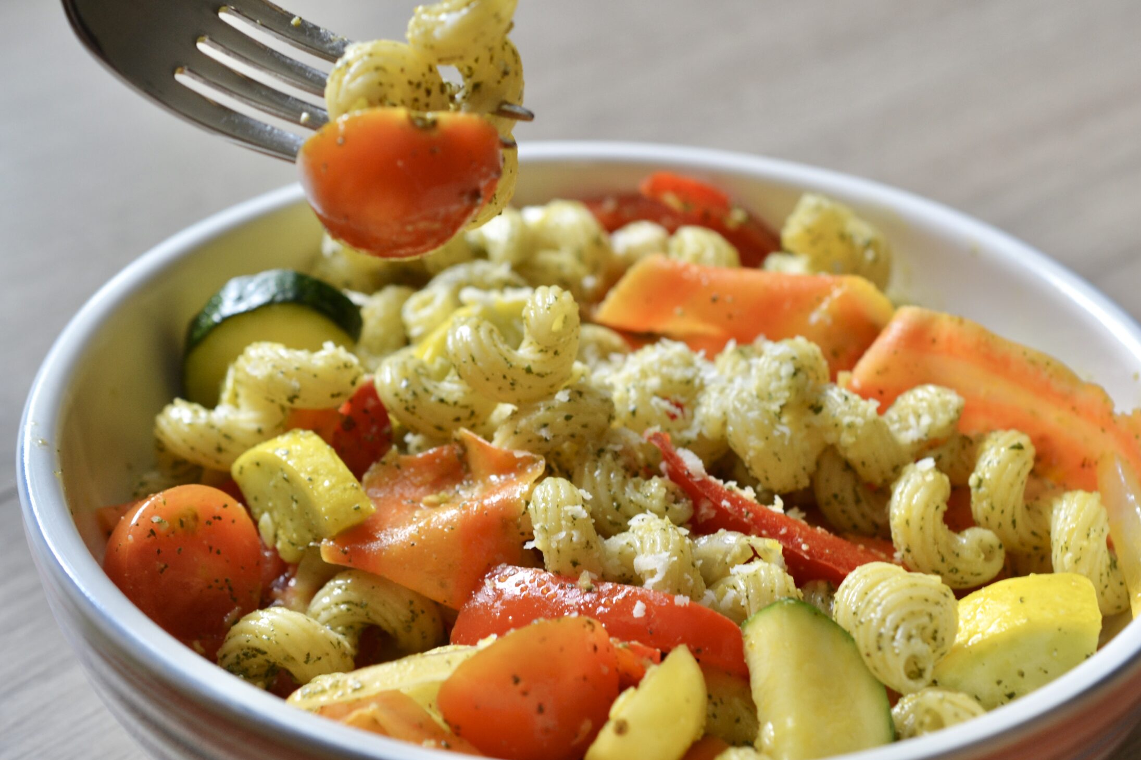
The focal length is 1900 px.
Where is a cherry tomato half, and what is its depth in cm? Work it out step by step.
Pixel: (400, 177)
Opposite edges: (304, 188), (499, 167)
Span in the image = sqrt((499 - 304)**2 + (188 - 167)**2) = 196 px
Real span ~ 2.4 cm
Distance = focal length * real span / span in the image = 1900 * 2.4 / 196 = 23.3 cm
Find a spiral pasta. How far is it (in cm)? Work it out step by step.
Pixel: (256, 401)
Opposite edges: (163, 446), (355, 356)
Span in the image = sqrt((355 - 163)**2 + (446 - 356)**2) = 212 px
Real span ~ 3.0 cm
Distance = focal length * real span / span in the image = 1900 * 3.0 / 212 = 26.9 cm
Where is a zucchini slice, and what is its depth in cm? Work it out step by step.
Pixel: (263, 323)
Opposite edges: (186, 355), (344, 294)
Span in the image = sqrt((344 - 186)**2 + (355 - 294)**2) = 169 px
Real span ~ 2.6 cm
Distance = focal length * real span / span in the image = 1900 * 2.6 / 169 = 29.2 cm
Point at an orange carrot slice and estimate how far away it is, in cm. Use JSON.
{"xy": [1008, 394], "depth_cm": 28.4}
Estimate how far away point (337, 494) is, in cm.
25.2
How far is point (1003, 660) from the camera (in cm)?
23.6
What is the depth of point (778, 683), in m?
0.22
